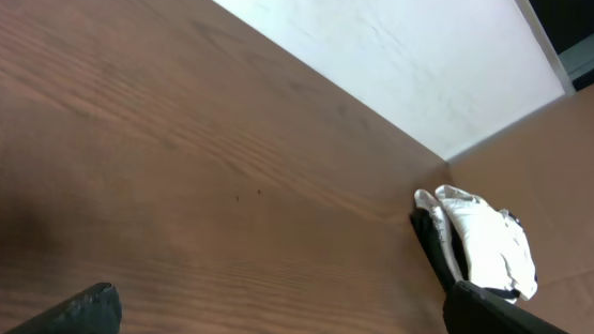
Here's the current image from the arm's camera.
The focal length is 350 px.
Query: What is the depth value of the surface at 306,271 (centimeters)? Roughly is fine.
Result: 41
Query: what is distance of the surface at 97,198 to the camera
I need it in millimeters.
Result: 279
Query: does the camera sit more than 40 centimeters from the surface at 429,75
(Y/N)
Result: Y
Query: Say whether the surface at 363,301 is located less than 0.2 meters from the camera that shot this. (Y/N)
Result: N
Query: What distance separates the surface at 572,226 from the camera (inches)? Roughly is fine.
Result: 33
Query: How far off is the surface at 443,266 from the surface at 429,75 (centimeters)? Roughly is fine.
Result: 43
